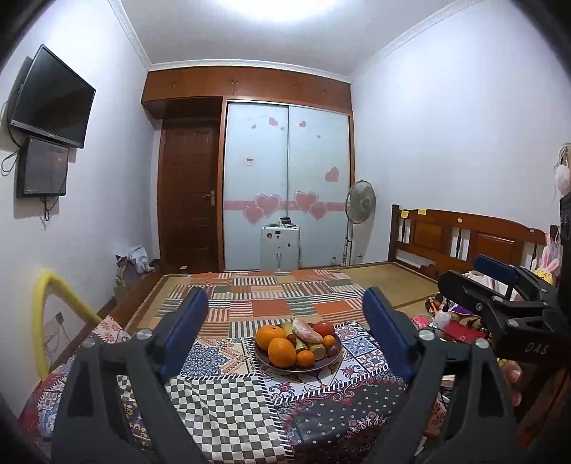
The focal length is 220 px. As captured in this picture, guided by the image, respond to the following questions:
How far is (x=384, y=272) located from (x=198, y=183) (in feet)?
7.961

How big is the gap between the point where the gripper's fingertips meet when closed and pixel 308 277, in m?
1.395

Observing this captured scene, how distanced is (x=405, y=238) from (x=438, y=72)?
144.1 cm

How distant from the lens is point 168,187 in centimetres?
261.4

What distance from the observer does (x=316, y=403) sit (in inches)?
11.23

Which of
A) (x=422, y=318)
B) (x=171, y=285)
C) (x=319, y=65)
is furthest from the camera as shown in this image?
(x=319, y=65)

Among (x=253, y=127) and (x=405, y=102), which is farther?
(x=253, y=127)

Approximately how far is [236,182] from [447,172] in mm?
1982

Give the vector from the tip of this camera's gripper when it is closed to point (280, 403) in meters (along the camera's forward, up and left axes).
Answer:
(0.159, -0.262, 0.010)

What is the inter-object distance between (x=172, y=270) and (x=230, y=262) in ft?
3.001

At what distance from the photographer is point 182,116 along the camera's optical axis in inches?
96.03

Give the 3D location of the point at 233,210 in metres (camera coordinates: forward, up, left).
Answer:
(2.291, 0.210, 0.563)

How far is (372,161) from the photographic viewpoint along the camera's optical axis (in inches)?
84.08

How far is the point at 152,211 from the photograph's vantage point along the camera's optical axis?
2.584 metres

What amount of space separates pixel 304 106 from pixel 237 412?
8.771 ft

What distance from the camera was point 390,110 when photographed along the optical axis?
1.711 meters

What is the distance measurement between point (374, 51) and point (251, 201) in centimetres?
219.6

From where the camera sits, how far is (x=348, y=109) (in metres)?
2.392

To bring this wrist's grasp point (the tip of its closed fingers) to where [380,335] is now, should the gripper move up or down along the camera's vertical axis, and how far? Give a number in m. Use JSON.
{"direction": "down", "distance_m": 0.020}

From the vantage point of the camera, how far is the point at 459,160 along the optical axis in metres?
1.081

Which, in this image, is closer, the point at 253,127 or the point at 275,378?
the point at 275,378

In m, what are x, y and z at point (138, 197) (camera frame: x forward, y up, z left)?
(2.141, 0.388, 1.747)

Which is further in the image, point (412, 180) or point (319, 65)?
point (319, 65)

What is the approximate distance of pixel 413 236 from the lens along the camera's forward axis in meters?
1.575

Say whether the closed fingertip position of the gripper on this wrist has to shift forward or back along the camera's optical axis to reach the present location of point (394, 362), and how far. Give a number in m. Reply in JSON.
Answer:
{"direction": "back", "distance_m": 0.051}

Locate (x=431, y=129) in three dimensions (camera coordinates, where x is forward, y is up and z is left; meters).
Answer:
(1.280, 0.769, -1.113)

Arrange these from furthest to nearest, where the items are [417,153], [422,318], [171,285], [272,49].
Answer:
[272,49]
[417,153]
[171,285]
[422,318]
